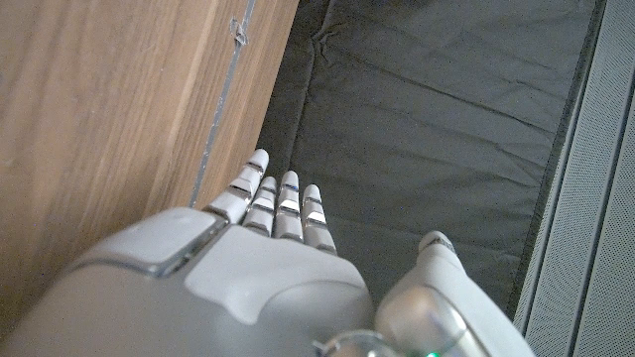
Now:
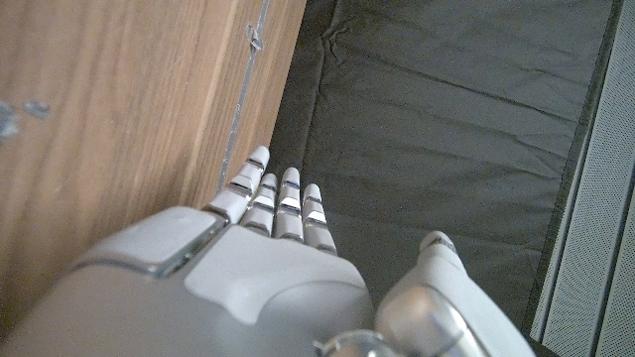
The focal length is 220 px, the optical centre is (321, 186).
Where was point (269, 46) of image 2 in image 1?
[256, 42]
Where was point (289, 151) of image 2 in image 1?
[276, 149]
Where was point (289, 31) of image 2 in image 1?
[279, 30]
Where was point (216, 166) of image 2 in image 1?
[196, 157]
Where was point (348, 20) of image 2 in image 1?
[339, 24]
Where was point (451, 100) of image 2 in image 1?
[438, 107]
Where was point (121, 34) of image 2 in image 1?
[86, 11]
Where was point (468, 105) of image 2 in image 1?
[454, 112]
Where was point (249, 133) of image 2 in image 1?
[233, 128]
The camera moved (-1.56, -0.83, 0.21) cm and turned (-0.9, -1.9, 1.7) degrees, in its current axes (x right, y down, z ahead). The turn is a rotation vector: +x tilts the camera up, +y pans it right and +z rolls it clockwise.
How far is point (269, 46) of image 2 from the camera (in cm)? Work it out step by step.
Same point in image 1: (256, 42)
Lens distortion: small, but non-square pixels can throw off triangulation
Depth: about 34.8 cm
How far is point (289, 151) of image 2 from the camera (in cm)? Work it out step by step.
Same point in image 1: (276, 149)
Lens distortion: small
Corrected for the turn = (276, 149) rotated by (0.9, 1.9, -1.7) degrees = (282, 147)
Disparity in x = 282 - 289 = -7 px, too small to triangulate
Depth: about 56.6 cm
